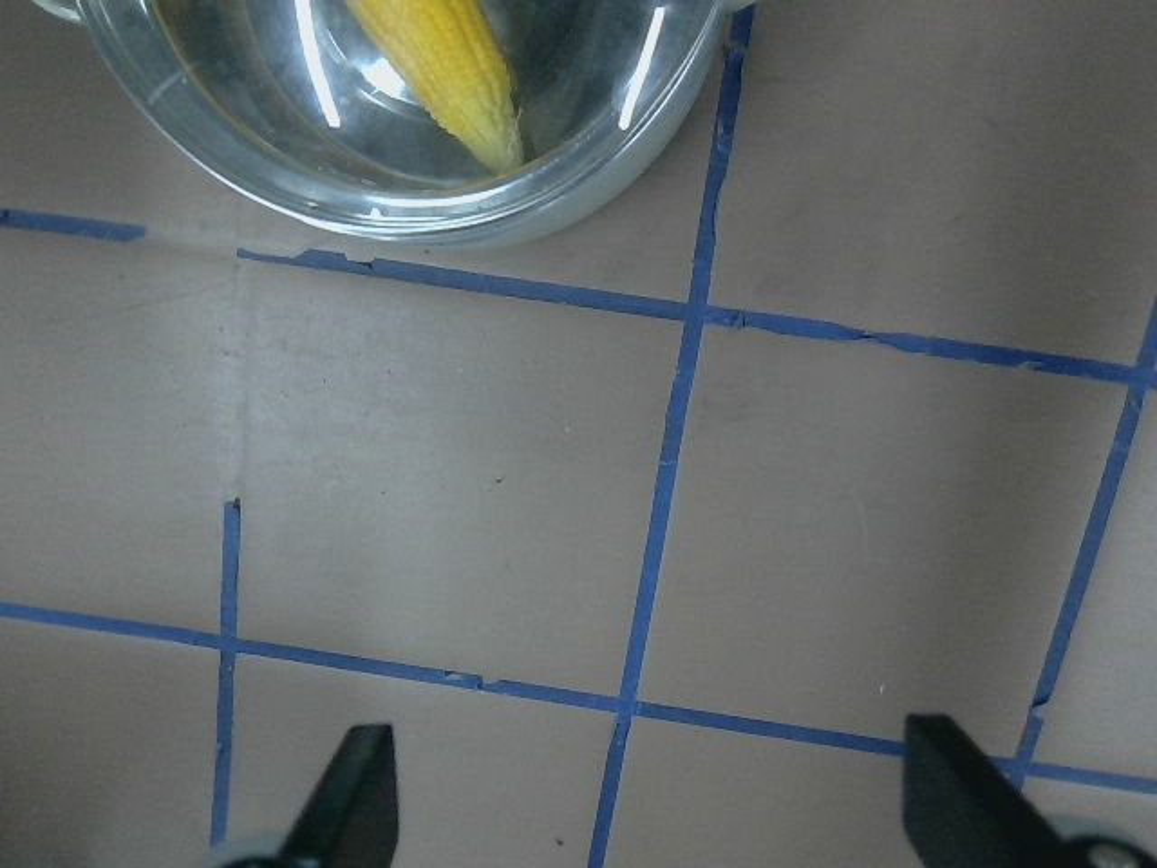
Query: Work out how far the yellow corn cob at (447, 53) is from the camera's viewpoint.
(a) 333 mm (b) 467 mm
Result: (a) 333 mm
